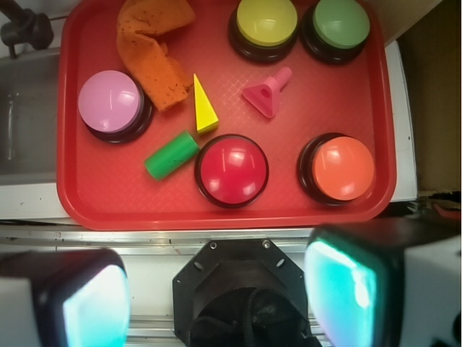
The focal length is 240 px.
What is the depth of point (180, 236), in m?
0.280
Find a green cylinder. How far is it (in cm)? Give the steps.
Position in the image: (171, 155)
Edges: (149, 173), (194, 139)
Size in pixels = sqrt((194 - 149)^2 + (173 - 139)^2) = 56 px
Real size: about 6.1 cm
Distance = focal length * real size / size in pixels = 240 * 6.1 / 56 = 26.1 cm
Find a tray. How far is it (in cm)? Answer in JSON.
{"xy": [73, 196], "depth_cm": 27.9}
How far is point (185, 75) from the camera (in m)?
0.284
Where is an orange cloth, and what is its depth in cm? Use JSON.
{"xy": [152, 58], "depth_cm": 25.6}
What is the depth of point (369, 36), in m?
0.289
